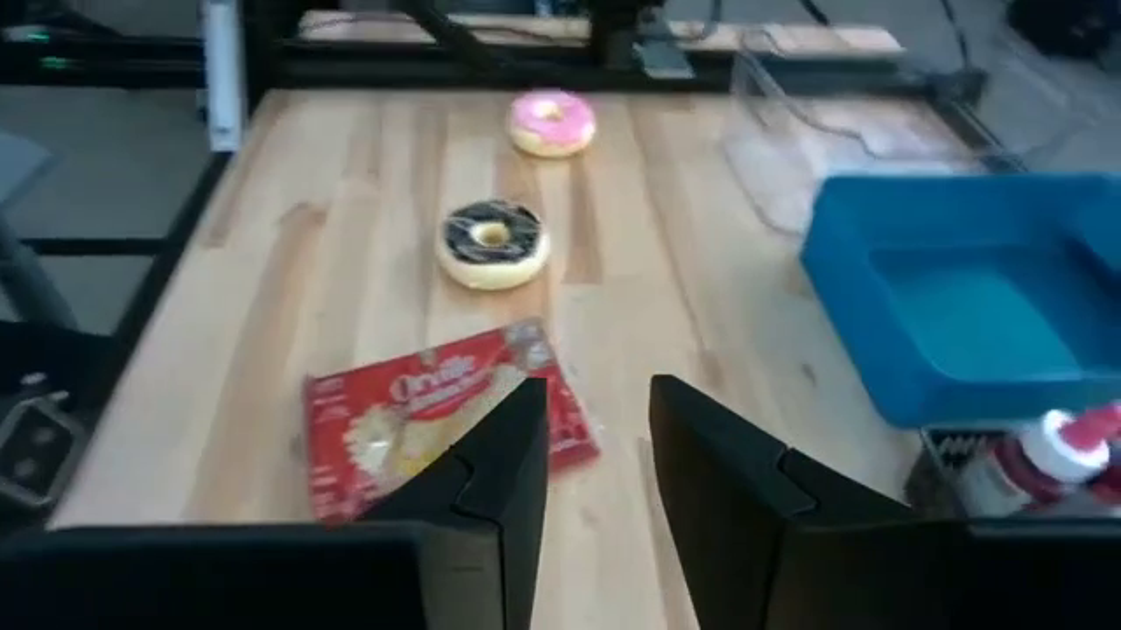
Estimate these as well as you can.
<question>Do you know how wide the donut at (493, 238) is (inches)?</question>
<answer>around 3 in</answer>
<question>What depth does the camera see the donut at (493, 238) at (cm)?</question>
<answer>around 42 cm</answer>
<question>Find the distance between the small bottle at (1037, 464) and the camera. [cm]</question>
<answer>around 25 cm</answer>
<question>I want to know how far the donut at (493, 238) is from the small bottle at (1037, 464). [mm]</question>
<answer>around 338 mm</answer>
